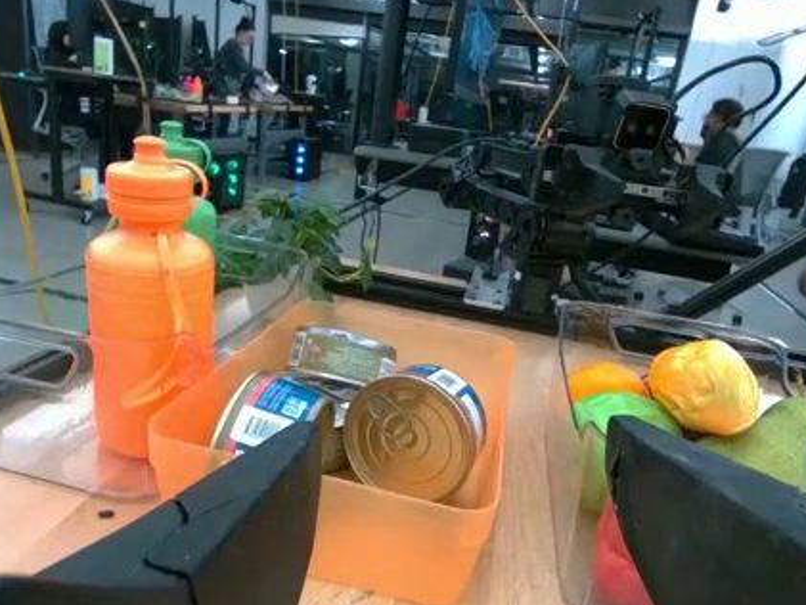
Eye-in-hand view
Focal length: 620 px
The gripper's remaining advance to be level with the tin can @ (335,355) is 32.8 centimetres.
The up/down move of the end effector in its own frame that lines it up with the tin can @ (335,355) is 11.8 centimetres down.
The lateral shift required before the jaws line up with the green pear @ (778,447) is 20.1 centimetres to the right.
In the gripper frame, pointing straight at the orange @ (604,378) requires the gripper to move down.
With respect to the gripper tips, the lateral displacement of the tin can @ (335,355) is 6.1 centimetres to the left.
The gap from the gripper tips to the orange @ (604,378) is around 36.4 centimetres.
